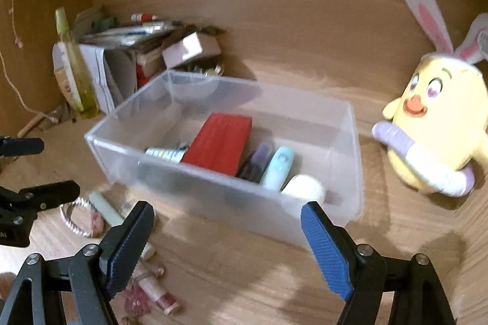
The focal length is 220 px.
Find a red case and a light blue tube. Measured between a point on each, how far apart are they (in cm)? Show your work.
Red case: pixel (221, 139), depth ≈ 25.7 cm
Light blue tube: pixel (278, 168), depth ≈ 24.1 cm
Offset across the image ≈ 7.2 cm
Depth offset = 25.7 − 24.1 = 1.6 cm
Total distance = √(offset across the image² + depth offset²) = √(7.2² + 1.6²) = 7.4 cm
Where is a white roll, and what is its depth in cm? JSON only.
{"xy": [303, 187], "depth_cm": 19.6}
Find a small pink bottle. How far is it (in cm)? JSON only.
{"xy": [158, 295], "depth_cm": 14.6}
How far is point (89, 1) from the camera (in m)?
0.386
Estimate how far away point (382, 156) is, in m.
0.269
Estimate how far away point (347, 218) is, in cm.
13.5
